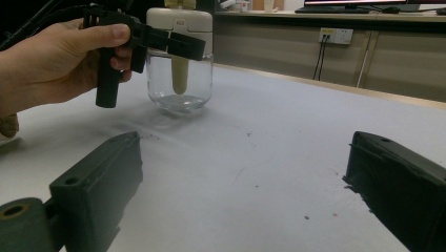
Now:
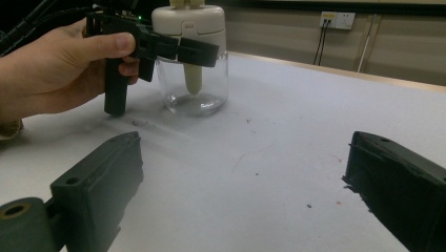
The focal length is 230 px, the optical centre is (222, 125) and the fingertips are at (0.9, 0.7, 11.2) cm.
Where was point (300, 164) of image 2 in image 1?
[298, 177]
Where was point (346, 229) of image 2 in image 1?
[342, 240]
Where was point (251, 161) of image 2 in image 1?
[252, 173]
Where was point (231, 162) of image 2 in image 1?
[232, 174]
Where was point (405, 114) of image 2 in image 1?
[401, 130]
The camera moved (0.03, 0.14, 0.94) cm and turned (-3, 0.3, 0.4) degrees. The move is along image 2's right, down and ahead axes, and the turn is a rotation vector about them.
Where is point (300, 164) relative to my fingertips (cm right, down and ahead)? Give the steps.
Match in image 1: (298, 177)
Lens distortion: small
Without the rotation = (298, 177) rotated by (3, -0.3, -0.4) degrees = (296, 164)
Parallax in x = 296 - 300 = -4 px, too small to triangulate
Depth by eye ≈ 19.8 cm
Right of the camera = (x - centre x) × depth / focal length = (300 - 222) × 19.8 / 230 = 6.7 cm
Down from the camera = (y - centre y) × depth / focal length = (164 - 125) × 19.8 / 230 = 3.4 cm
Offset = (right, down, depth) - fingertips = (6.7, 3.4, 19.8) - (0.9, 0.7, 11.2) = (5.8, 2.7, 8.6) cm
Between the fingers? no
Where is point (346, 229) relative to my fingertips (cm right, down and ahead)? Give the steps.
Match in image 1: (342, 240)
Lens distortion: small
Without the rotation = (342, 240) rotated by (3, -0.3, -0.4) degrees = (338, 224)
Parallax in x = 338 - 346 = -8 px, too small to triangulate
Depth by eye ≈ 14.5 cm
Right of the camera = (x - centre x) × depth / focal length = (346 - 222) × 14.5 / 230 = 7.8 cm
Down from the camera = (y - centre y) × depth / focal length = (229 - 125) × 14.5 / 230 = 6.6 cm
Offset = (right, down, depth) - fingertips = (7.8, 6.6, 14.5) - (0.9, 0.7, 11.2) = (6.9, 5.9, 3.3) cm
Between the fingers? no
